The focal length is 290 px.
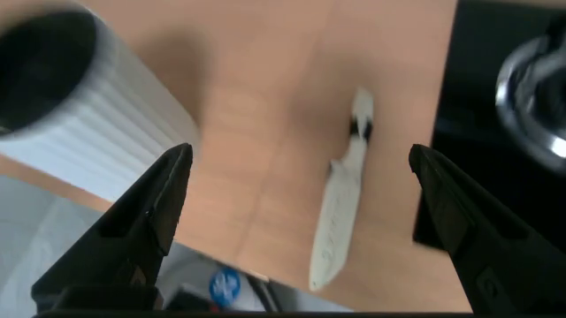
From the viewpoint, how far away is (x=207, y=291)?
1.059 metres

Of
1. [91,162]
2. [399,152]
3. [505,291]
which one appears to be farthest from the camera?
[399,152]

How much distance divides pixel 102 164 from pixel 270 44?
0.311m

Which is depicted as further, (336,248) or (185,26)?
(185,26)

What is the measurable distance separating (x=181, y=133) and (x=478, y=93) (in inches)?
15.84

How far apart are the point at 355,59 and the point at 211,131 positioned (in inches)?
9.53

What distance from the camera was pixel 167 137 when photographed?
341mm

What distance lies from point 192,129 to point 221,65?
0.132 metres

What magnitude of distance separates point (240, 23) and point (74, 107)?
342mm

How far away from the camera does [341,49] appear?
0.453 metres

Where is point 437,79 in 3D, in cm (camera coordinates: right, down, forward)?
(22.3, -11.2, 41.2)

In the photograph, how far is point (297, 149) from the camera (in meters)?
0.394

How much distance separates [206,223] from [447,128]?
340 millimetres

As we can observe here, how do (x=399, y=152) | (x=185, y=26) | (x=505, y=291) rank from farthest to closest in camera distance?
1. (x=185, y=26)
2. (x=399, y=152)
3. (x=505, y=291)

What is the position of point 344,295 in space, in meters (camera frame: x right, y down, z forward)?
(0.070, 0.155, 0.325)

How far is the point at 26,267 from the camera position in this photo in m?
1.127

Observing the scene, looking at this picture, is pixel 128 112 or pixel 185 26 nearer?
pixel 128 112

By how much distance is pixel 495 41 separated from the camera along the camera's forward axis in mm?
422

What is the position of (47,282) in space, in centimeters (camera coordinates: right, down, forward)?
(-5.1, 2.7, 6.2)

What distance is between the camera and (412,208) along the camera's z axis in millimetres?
349

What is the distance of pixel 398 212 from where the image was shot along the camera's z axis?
1.145 feet

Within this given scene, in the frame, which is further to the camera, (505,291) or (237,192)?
(237,192)

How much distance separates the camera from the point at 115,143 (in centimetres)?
27.6
